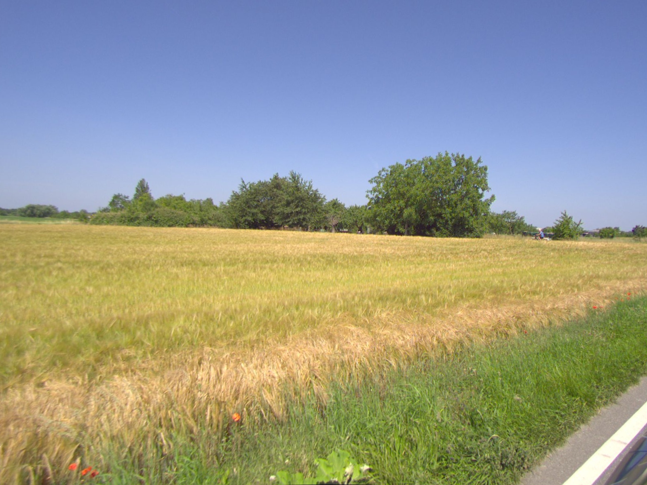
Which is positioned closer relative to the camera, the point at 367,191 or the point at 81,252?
the point at 81,252

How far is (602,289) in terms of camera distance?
36.3 ft

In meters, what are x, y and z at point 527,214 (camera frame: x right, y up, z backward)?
(35.86, 4.69, -69.79)

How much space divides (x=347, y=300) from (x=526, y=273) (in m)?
10.8

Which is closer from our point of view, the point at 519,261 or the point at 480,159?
the point at 519,261

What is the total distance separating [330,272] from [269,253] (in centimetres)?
795

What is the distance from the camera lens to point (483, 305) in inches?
305

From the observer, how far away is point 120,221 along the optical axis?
67522mm

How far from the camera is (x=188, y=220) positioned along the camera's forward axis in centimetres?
6589

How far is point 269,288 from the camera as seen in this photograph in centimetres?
1192

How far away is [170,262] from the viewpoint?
15.9 metres

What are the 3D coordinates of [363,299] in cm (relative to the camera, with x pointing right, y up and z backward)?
(87, -118, -861)

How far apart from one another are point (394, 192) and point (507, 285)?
143 feet

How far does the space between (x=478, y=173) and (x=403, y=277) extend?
3559 centimetres

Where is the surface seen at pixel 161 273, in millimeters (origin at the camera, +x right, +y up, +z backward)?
(-5264, -958, -13235)

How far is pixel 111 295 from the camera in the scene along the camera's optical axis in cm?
966

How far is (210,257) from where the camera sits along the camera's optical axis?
18664mm

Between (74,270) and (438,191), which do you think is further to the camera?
(438,191)

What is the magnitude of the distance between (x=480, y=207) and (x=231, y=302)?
4235cm

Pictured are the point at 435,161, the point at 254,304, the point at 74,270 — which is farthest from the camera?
the point at 435,161

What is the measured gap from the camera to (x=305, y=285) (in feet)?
41.1

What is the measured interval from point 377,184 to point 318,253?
98.5 feet

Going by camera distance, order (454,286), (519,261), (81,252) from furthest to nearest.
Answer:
(519,261), (81,252), (454,286)
